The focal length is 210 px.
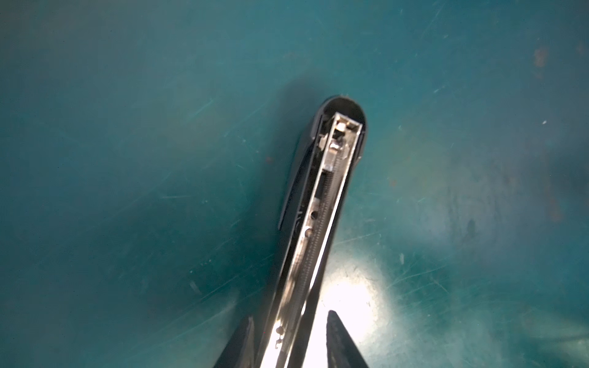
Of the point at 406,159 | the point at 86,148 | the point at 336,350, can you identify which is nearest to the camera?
the point at 336,350

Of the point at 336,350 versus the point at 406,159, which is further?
the point at 406,159

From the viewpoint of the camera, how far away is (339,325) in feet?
0.269

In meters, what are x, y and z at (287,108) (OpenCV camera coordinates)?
(-0.002, -0.046, 0.115)

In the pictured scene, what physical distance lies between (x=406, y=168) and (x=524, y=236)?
0.110 m

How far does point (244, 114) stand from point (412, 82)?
0.348ft

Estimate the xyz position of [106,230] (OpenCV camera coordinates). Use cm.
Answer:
(-8.9, 1.5, 10.0)

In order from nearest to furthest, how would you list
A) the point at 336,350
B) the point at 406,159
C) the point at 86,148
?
the point at 336,350 < the point at 86,148 < the point at 406,159

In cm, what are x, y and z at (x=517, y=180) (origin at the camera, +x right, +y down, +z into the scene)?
(16.3, -1.2, 14.8)

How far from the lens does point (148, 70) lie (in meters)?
0.101

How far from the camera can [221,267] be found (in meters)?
0.111

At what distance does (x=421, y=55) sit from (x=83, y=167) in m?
0.196

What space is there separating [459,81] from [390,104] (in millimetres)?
53

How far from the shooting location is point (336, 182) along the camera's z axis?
9.4cm

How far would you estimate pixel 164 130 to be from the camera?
103 mm

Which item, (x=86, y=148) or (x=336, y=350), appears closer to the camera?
(x=336, y=350)

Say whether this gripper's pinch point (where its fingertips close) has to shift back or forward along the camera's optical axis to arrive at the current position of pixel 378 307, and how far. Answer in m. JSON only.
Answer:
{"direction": "forward", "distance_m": 0.036}

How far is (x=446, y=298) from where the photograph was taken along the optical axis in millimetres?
140

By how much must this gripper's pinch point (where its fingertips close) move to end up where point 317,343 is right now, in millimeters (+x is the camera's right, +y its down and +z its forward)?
(16, 30, 29)

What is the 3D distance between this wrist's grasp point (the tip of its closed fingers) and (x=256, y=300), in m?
0.028

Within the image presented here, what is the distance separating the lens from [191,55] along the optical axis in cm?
10.4

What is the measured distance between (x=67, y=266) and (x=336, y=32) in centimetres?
17.9

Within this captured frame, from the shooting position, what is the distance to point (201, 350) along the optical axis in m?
0.110

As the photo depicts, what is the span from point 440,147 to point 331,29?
3.80 inches

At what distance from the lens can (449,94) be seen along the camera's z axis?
13.4cm

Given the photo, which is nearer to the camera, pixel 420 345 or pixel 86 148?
pixel 86 148

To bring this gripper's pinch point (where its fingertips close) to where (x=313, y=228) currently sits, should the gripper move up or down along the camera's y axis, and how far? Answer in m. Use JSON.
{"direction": "up", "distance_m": 0.038}
